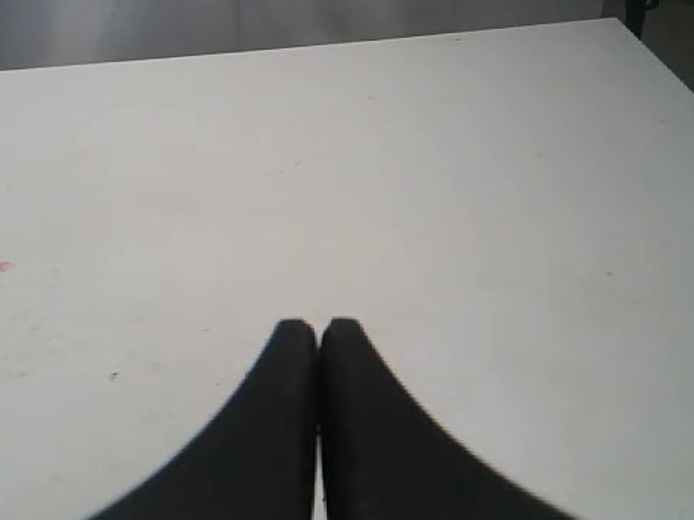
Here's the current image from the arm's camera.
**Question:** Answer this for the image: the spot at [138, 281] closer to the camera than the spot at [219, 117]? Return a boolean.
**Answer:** True

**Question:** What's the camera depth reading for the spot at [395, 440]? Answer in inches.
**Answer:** 3.2 inches

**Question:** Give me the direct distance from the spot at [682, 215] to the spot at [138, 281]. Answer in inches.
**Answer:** 12.2 inches

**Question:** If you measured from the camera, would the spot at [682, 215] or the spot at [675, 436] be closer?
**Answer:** The spot at [675, 436]

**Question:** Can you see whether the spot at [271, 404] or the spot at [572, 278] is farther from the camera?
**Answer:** The spot at [572, 278]

